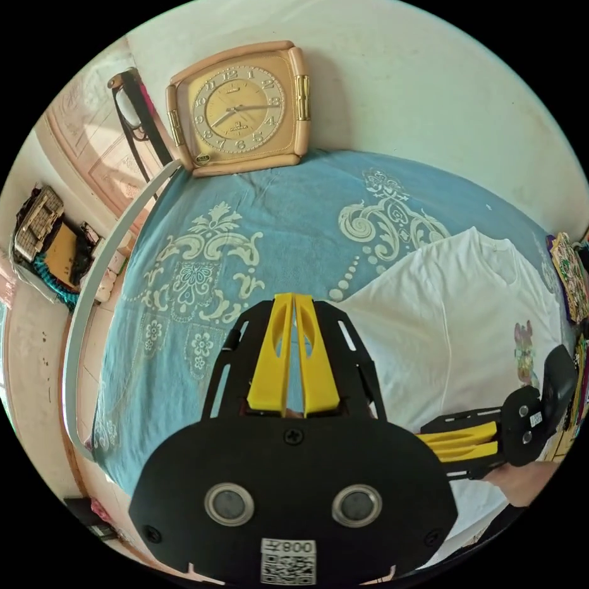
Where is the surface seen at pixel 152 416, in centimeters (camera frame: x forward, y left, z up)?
(23.7, 29.2, -24.5)

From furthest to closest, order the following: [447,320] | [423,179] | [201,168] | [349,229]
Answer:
1. [201,168]
2. [423,179]
3. [349,229]
4. [447,320]

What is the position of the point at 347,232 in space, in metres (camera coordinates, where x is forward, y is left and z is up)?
(0.367, -0.115, 0.136)

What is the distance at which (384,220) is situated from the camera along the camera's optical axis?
1.217ft

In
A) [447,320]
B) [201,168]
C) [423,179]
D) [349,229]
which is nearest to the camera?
[447,320]

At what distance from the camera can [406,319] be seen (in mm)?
279

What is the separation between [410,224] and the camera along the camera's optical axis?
362 mm

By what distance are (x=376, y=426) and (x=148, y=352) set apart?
430 mm

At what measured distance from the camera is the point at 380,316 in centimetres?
28.7

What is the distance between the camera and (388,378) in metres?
0.24

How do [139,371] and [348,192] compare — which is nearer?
[139,371]

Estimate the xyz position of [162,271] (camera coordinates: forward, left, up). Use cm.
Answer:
(37.6, 33.5, 6.2)

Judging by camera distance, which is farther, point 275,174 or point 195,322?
point 275,174

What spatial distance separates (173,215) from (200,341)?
0.43 metres

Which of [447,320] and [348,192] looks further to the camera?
[348,192]

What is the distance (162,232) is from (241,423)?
1.938 ft

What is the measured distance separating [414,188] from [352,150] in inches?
10.87

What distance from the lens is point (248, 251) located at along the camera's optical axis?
1.223ft

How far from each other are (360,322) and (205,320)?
286 mm

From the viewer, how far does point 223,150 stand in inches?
18.57

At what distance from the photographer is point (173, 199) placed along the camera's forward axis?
49.2cm

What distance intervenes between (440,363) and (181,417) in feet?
1.59

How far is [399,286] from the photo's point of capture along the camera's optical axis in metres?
0.30
